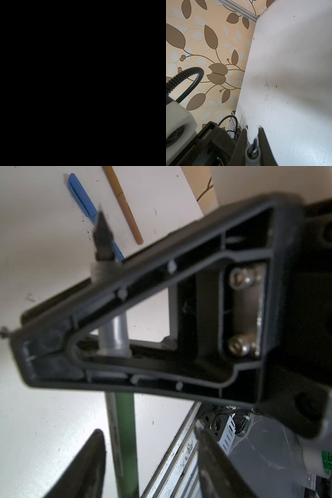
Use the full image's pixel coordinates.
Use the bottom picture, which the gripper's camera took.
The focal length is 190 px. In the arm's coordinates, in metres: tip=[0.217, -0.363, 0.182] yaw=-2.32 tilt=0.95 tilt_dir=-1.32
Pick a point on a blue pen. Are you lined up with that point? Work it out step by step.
Blue pen: at (84, 204)
Spot straight below the gripper: (150, 441)
Gap right in the picture ≈ -0.011 m
Gap up in the picture ≈ 0.273 m
Picture right, in the arm's axes = (cos(yaw), sin(yaw)) = (cos(-2.32), sin(-2.32)) = (-0.681, -0.732)
Picture up, in the arm's axes = (-sin(yaw), cos(yaw)) = (0.732, -0.681)
Move = gap right · picture right + gap up · picture up = -0.011 · (-0.681, -0.732) + 0.273 · (0.732, -0.681) = (0.207, -0.178) m
Goal = tip + move = (0.217, -0.363) + (0.207, -0.178) = (0.424, -0.541) m
Length of the move = √(0.207² + (-0.178)²) = 0.273 m
Lined up (within 0.02 m)? 0.273 ≥ 0.02, so no
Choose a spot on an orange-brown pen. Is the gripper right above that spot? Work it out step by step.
Orange-brown pen: at (125, 207)
Spot straight below the gripper: (150, 441)
Gap right in the picture ≈ 0.055 m, ignoring height (the point only appears left of the landing spot because of the viewpoint)
Gap up in the picture ≈ 0.309 m
Picture right, in the arm's axes = (cos(yaw), sin(yaw)) = (cos(-2.32), sin(-2.32)) = (-0.681, -0.732)
Picture up, in the arm's axes = (-sin(yaw), cos(yaw)) = (0.732, -0.681)
Move = gap right · picture right + gap up · picture up = 0.055 · (-0.681, -0.732) + 0.309 · (0.732, -0.681) = (0.189, -0.251) m
Goal = tip + move = (0.217, -0.363) + (0.189, -0.251) = (0.406, -0.614) m
Length of the move = √(0.189² + (-0.251)²) = 0.314 m
Lined up (within 0.02 m)? 0.314 ≥ 0.02, so no
